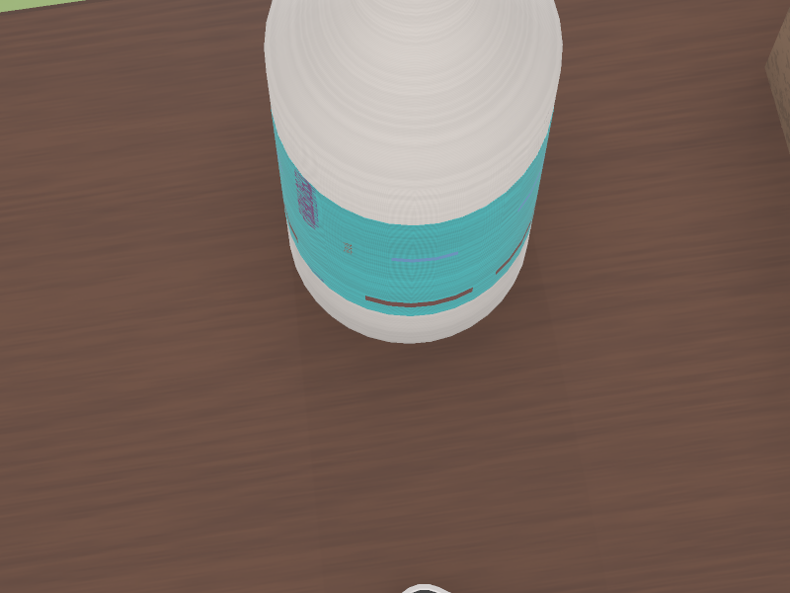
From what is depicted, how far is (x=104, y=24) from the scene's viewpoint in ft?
3.102

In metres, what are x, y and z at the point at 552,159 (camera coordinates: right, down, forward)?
(0.050, -0.043, 0.936)

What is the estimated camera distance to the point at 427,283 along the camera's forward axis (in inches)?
33.17

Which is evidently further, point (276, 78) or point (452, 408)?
point (452, 408)

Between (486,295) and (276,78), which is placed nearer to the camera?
(276,78)

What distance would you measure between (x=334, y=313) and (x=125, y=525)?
0.092m

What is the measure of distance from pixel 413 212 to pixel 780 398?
7.91 inches

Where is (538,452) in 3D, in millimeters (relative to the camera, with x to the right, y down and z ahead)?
(45, 48, 915)

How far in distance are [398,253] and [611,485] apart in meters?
0.143

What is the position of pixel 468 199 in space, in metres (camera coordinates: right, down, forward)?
(0.019, -0.025, 0.761)

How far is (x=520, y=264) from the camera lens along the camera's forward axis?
0.919 metres

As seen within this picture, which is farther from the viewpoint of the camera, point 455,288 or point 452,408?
point 452,408

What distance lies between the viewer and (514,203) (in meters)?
0.802

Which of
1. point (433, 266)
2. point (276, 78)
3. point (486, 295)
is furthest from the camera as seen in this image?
point (486, 295)

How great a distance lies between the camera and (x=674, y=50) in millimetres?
944

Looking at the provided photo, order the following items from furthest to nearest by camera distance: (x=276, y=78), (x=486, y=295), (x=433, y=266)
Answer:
(x=486, y=295) > (x=433, y=266) > (x=276, y=78)

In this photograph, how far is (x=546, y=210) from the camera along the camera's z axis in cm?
93.2

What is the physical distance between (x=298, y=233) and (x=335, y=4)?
16.2cm

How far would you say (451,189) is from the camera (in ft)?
2.446

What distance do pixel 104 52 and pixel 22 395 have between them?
4.49 inches

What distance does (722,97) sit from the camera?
3.085ft

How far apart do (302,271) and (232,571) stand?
0.311 ft

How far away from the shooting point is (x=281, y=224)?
0.931 m
